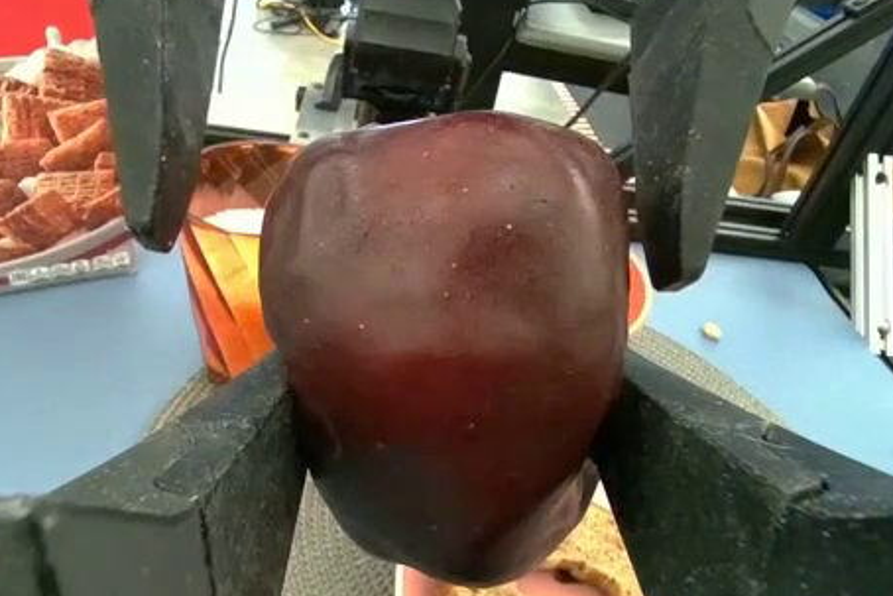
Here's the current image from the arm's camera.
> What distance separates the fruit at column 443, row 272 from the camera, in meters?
0.082 meters, roughly.
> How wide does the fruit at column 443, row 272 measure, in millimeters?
Around 48 millimeters, I'd say.
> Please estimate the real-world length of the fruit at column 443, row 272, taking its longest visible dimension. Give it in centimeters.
Looks like 6.9 centimeters.
